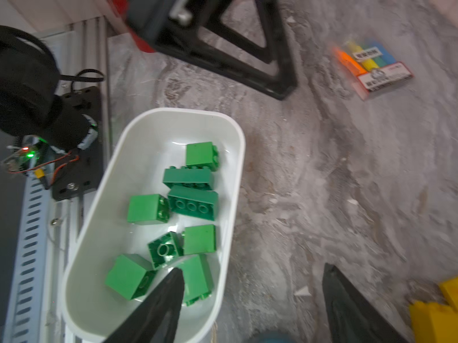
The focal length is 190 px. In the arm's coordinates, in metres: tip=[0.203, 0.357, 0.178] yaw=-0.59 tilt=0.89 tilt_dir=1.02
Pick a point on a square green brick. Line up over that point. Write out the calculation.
Square green brick: pixel (148, 209)
Going straight down, the gripper lands at: (254, 266)
Error right in the image ≈ -0.135 m
Error up in the image ≈ 0.064 m
Image right, in the arm's axes = (cos(yaw), sin(yaw)) = (cos(-0.59), sin(-0.59)) = (0.831, -0.556)
Image up, in the arm's axes = (-sin(yaw), cos(yaw)) = (0.556, 0.831)
Move = error right × image right + error up × image up = -0.135 × (0.831, -0.556) + 0.064 × (0.556, 0.831) = (-0.077, 0.128) m
Target = tip + move = (0.203, 0.357) + (-0.077, 0.128) = (0.126, 0.485) m
Distance to move = √((-0.077)² + 0.128²) = 0.149 m
Lined up to begin with (within 0.02 m)? 0.149 ≥ 0.02, so no
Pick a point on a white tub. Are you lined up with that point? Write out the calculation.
White tub: pixel (155, 137)
Going straight down, the gripper lands at: (254, 266)
Error right in the image ≈ -0.146 m
Error up in the image ≈ 0.166 m
Image right, in the arm's axes = (cos(yaw), sin(yaw)) = (cos(-0.59), sin(-0.59)) = (0.831, -0.556)
Image up, in the arm's axes = (-sin(yaw), cos(yaw)) = (0.556, 0.831)
Move = error right × image right + error up × image up = -0.146 × (0.831, -0.556) + 0.166 × (0.556, 0.831) = (-0.029, 0.219) m
Target = tip + move = (0.203, 0.357) + (-0.029, 0.219) = (0.174, 0.576) m
Distance to move = √((-0.029)² + 0.219²) = 0.221 m
Lined up (within 0.02 m)? 0.221 ≥ 0.02, so no
